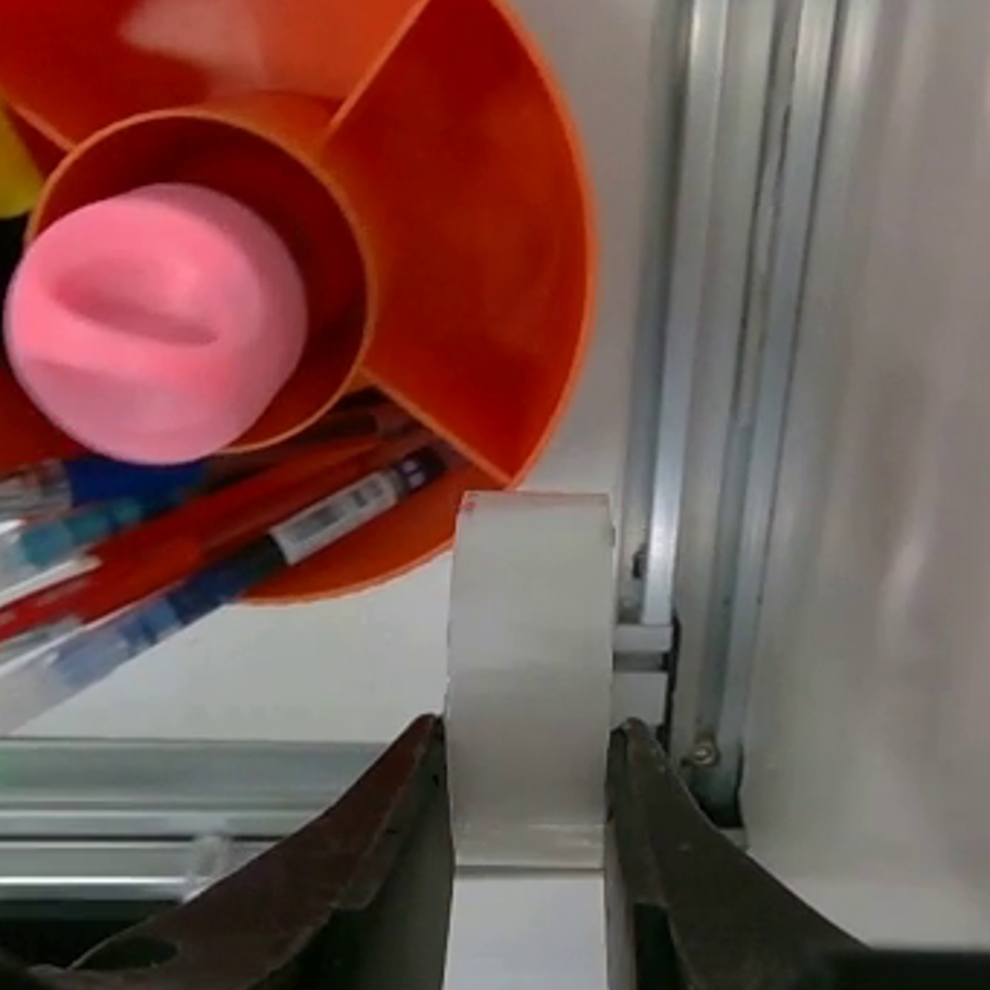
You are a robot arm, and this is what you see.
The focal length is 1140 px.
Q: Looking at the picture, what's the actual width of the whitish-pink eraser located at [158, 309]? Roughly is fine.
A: 46 mm.
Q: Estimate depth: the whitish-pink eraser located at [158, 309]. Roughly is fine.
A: 169 mm.
